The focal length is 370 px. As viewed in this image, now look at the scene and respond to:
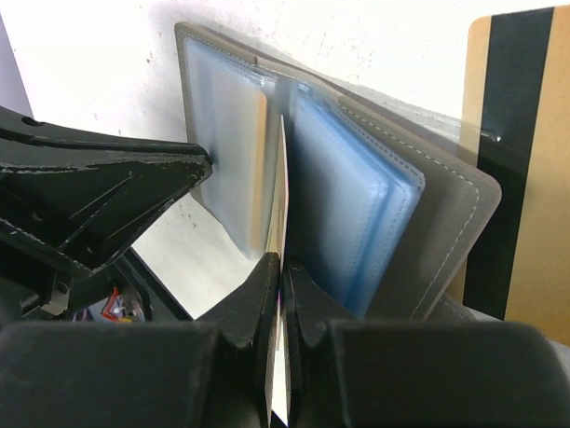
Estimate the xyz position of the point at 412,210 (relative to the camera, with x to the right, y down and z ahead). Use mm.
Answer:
(32, -1, 92)

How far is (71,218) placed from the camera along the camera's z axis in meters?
0.169

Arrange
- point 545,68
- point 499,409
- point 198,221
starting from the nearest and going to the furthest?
point 499,409 → point 545,68 → point 198,221

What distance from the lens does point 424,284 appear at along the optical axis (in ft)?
0.393

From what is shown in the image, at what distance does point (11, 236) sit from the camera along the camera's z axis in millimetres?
151

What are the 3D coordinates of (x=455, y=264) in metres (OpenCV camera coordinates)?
(0.052, 0.015, 0.110)

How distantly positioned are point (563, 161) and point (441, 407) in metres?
0.083

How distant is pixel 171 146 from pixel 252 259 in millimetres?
69

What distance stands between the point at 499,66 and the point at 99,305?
1.705ft

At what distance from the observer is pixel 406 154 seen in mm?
108

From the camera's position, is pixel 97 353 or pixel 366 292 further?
pixel 366 292

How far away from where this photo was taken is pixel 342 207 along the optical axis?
0.358 ft

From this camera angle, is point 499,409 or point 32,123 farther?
point 32,123

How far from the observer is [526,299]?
0.339 feet

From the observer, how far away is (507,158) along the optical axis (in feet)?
0.311

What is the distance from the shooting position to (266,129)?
14.1cm

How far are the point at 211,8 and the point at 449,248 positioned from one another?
0.141 meters

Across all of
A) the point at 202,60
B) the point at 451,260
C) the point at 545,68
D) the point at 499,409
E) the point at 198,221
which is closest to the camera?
the point at 499,409

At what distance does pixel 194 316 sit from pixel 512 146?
29.2cm

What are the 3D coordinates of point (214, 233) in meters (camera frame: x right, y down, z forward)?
(-0.045, 0.013, 0.239)

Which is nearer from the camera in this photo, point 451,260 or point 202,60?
point 451,260

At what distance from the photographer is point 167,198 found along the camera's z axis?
7.26 inches

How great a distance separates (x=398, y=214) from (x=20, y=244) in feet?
0.507
